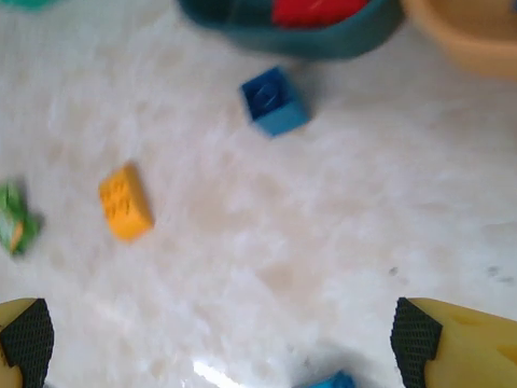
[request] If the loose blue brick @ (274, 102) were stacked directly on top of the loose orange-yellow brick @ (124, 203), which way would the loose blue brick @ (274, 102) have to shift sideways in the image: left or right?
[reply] left
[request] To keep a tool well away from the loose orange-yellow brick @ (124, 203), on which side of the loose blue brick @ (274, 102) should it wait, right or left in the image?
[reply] right
